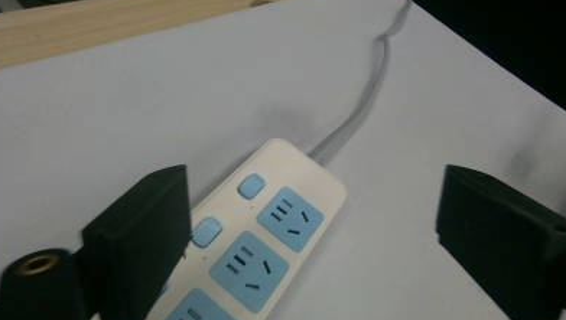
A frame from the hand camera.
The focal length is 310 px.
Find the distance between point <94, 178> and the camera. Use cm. 21cm
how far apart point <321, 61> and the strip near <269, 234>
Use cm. 23cm
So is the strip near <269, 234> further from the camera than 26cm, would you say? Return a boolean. false
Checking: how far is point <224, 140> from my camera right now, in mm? 256mm
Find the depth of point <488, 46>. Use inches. 21in
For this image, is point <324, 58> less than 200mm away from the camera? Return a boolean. false
